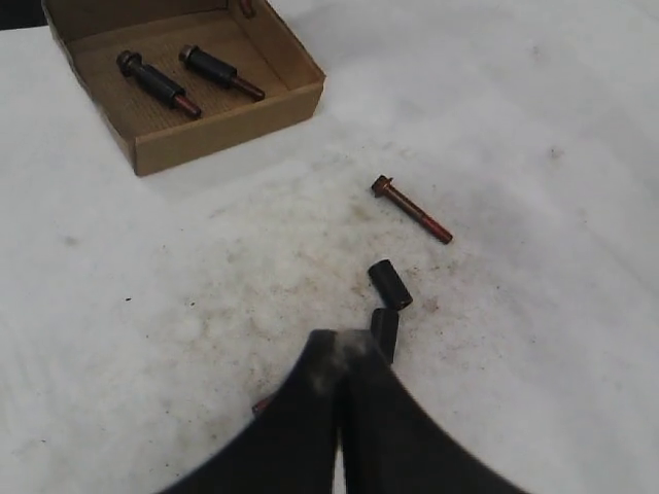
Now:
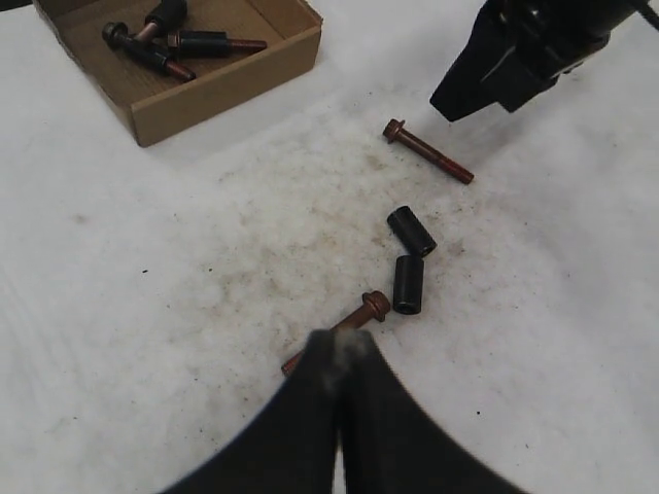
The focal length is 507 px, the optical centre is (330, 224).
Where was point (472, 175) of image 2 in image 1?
[451, 236]
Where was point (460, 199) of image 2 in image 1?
[438, 257]
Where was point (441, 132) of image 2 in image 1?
[425, 192]
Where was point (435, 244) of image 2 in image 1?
[411, 299]
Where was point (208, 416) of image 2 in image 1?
[175, 451]
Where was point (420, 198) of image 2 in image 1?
[401, 252]
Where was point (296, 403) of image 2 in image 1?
on the gripper
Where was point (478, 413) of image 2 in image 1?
hidden
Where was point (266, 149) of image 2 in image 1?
[259, 191]
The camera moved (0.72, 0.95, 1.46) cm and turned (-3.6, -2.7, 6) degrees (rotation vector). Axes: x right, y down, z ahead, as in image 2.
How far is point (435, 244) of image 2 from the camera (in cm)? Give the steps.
In image 1: (411, 299)
Lens distortion: small
Without the rotation = (411, 299) rotated by (3.6, 2.7, -6) degrees = (441, 257)
Shift in y = 257 - 244 = 13 px
Pixels from centre = 257 - 224 = 33 px
Depth = (focal length · move down - pixels from centre · move ahead) / shift = (507 · 0.95 - 33 · 1.46) / 13 = (481.65 - 48.18) / 13 = 433.47 / 13 = 33.3 cm
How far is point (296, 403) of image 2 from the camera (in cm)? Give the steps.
In image 1: it moves with the camera, so can't triangulate
Depth by eye ≈ 8.3 cm
